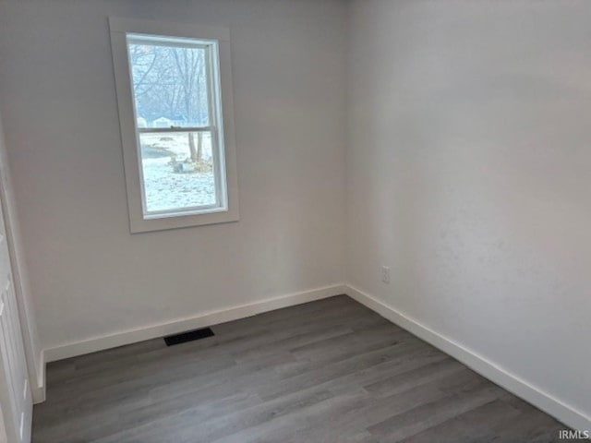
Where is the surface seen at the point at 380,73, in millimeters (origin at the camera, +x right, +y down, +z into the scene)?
(624, -1082, 2941)

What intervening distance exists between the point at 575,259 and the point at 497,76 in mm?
1002

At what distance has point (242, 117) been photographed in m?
2.98

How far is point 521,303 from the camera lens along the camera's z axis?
214 cm

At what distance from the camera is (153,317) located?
295 cm

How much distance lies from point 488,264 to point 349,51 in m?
1.99

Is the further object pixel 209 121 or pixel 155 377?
pixel 209 121

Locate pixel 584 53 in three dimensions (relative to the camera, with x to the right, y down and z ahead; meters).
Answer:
(1.24, -0.72, 1.73)

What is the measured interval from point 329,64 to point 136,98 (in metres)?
1.51

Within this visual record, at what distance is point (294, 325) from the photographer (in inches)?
122

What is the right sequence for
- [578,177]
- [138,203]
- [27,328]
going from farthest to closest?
[138,203] → [27,328] → [578,177]

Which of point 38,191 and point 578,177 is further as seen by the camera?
point 38,191

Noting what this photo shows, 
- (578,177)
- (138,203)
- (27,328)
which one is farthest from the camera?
(138,203)

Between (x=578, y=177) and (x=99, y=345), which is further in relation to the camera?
(x=99, y=345)

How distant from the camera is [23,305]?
2156 mm

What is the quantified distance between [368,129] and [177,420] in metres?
2.36

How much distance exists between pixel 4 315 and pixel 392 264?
2.41 metres

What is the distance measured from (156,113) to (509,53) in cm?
218

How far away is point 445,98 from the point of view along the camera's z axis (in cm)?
244

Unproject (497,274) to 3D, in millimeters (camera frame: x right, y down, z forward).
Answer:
(1133, 298, 2262)

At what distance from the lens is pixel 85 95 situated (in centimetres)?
251

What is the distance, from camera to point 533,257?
205cm

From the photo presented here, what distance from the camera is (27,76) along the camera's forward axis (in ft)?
7.72
